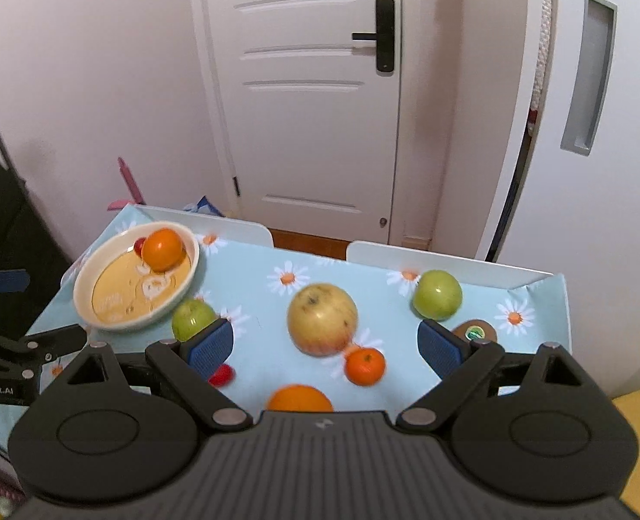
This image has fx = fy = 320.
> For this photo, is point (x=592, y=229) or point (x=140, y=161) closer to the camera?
point (x=592, y=229)
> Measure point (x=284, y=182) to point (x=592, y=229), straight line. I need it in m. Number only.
1.288
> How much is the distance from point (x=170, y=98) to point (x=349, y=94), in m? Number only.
0.693
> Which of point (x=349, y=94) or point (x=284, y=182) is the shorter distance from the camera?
point (x=349, y=94)
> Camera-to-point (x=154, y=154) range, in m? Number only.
1.053
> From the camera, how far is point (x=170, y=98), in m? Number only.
1.038
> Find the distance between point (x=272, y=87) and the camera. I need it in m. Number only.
1.142
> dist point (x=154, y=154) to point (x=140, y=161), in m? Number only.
0.079
